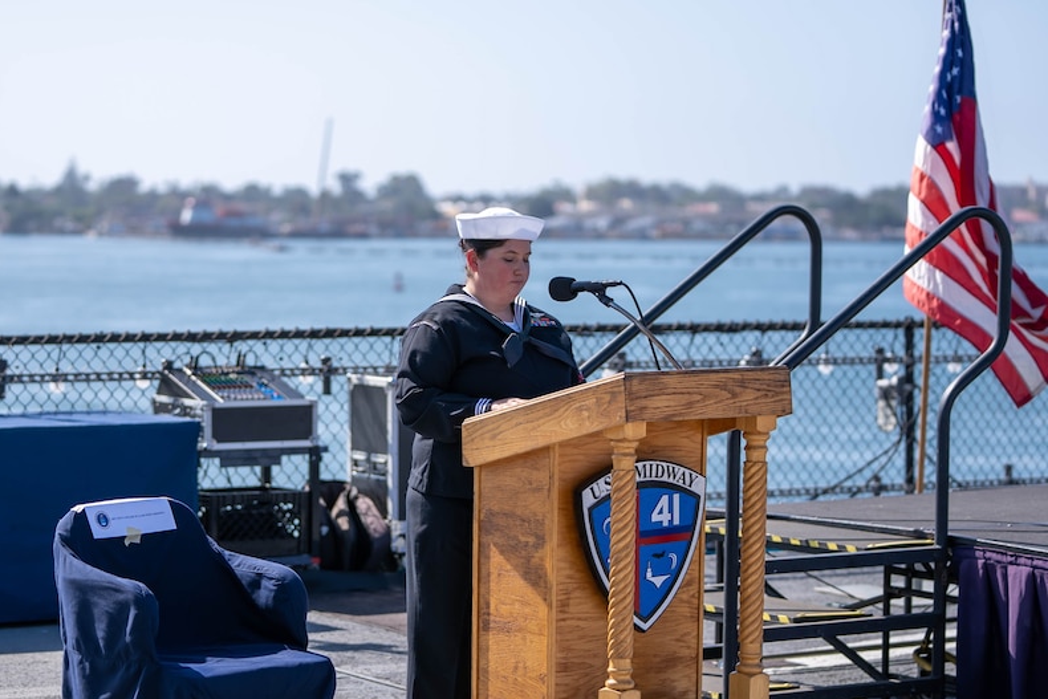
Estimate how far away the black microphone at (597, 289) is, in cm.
1166.4
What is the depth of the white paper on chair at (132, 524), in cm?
1173.4
